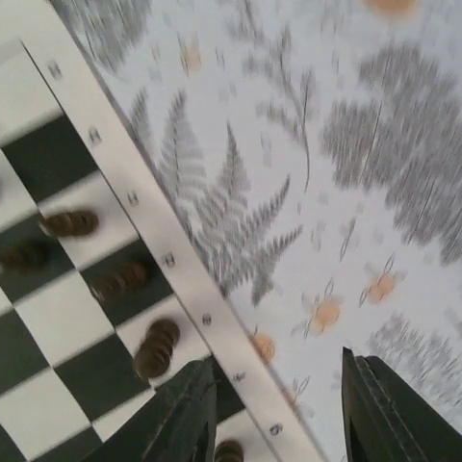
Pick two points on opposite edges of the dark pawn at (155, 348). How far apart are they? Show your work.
Real span ≈ 1.5 cm
Edges: (142, 342), (171, 357)
Span in the image = √((171 - 142)² + (357 - 342)²) = 33 px
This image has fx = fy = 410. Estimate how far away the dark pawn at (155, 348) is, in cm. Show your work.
Depth = focal length · real span / span in the image = 410 · 1.5 / 33 = 18.6 cm
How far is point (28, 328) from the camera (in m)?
0.212
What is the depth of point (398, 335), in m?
0.239
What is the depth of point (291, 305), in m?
0.230
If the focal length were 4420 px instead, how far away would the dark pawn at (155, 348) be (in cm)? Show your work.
Depth = focal length · real span / span in the image = 4420 · 1.5 / 33 = 200.9 cm
